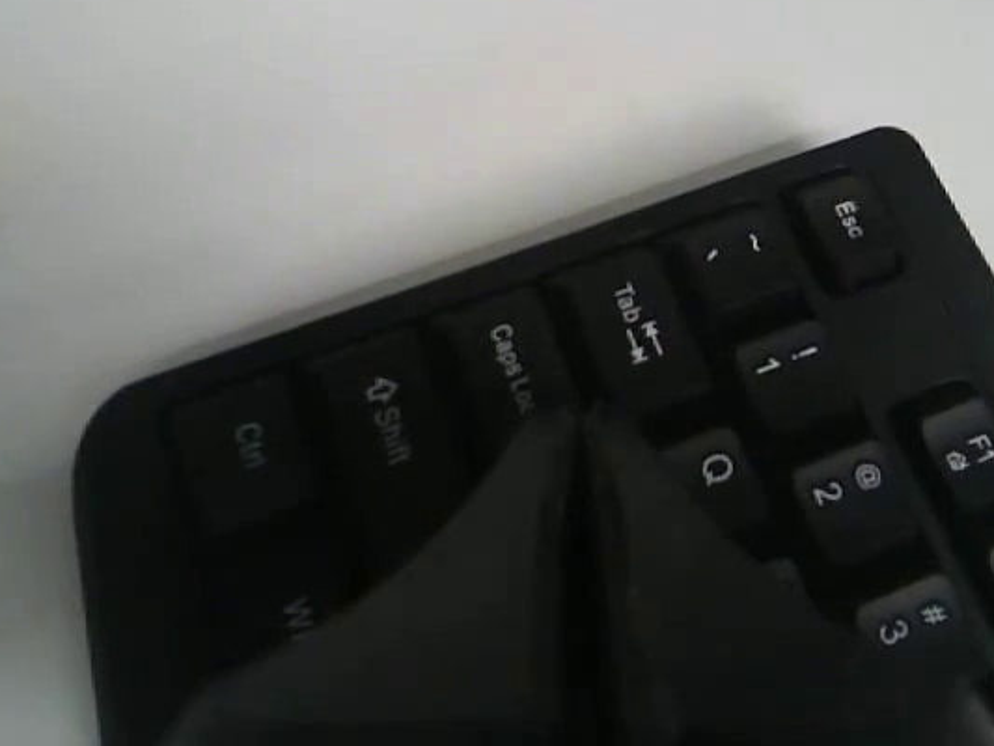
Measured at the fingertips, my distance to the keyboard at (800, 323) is 4 cm.
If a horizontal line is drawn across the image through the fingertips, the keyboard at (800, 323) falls above it.
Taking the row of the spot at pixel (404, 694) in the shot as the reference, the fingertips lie above it.
